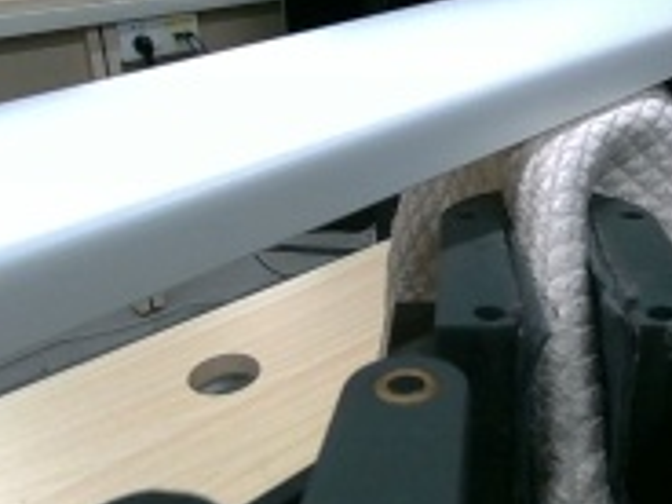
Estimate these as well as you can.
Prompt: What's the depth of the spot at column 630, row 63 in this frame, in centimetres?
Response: 9.9 cm

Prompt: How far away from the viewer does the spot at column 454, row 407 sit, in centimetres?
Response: 6.7 cm

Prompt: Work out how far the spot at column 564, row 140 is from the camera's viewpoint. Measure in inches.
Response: 3.9 in

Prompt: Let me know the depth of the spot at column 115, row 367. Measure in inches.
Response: 24.0 in

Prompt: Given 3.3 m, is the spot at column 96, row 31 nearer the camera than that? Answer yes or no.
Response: Yes

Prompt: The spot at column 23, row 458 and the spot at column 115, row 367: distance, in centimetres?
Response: 9.6 cm

